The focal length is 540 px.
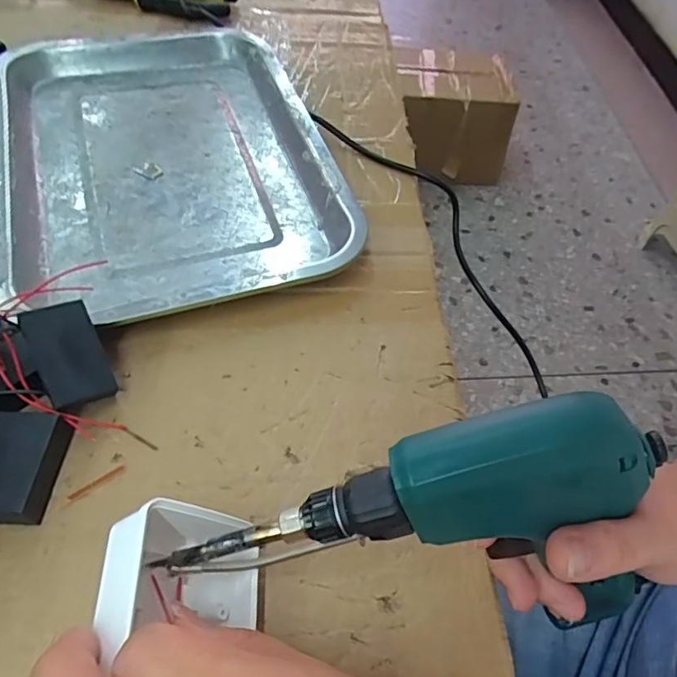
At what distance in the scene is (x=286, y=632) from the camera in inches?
8.57

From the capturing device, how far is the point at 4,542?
0.243 meters

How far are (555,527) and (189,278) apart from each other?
0.249m

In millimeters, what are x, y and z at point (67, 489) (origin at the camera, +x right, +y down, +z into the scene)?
(-123, 71, 258)

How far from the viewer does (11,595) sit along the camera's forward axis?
0.753 feet

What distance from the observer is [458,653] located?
209 millimetres

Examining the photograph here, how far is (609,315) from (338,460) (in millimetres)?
1384

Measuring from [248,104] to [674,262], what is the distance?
1576 mm

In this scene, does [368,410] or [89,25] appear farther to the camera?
[89,25]

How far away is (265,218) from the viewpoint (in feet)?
1.230

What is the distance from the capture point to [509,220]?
1.696 metres

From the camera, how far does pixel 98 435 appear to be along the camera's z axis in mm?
273

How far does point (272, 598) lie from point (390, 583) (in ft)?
0.167

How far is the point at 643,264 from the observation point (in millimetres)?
1581

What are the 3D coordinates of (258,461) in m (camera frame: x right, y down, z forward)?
(-0.038, 0.062, 0.266)

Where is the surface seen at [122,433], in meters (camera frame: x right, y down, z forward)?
(-0.105, 0.048, 0.276)

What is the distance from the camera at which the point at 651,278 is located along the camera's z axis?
1539 millimetres

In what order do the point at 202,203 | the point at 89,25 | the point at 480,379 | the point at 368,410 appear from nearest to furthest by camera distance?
the point at 368,410, the point at 202,203, the point at 89,25, the point at 480,379

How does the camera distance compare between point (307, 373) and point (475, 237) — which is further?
point (475, 237)

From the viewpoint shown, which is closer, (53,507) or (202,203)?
(53,507)

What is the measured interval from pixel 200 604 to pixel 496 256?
1.496 meters

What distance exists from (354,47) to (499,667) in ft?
1.734

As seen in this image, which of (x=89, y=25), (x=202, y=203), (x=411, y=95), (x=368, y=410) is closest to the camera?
(x=368, y=410)
